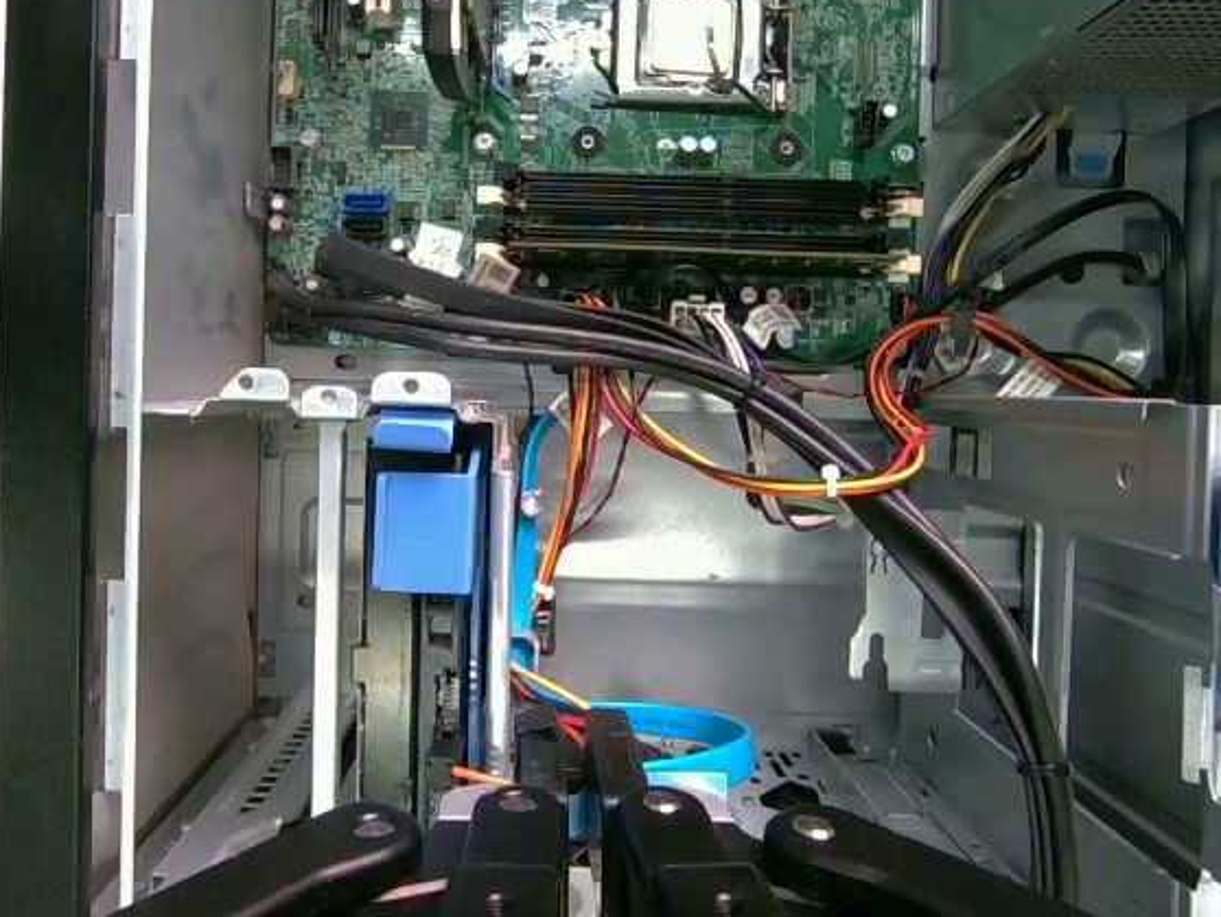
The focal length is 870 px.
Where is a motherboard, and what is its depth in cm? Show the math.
Location: (620, 84)
Opposite edges: (274, 97), (917, 115)
Size in the image = sqrt((917 - 274)^2 + (115 - 97)^2) = 643 px
Physical size: about 24.2 cm
Distance = focal length * physical size / size in the image = 870 * 24.2 / 643 = 32.7 cm
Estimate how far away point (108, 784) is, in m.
0.179
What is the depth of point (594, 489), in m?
0.343
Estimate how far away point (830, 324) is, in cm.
32.5
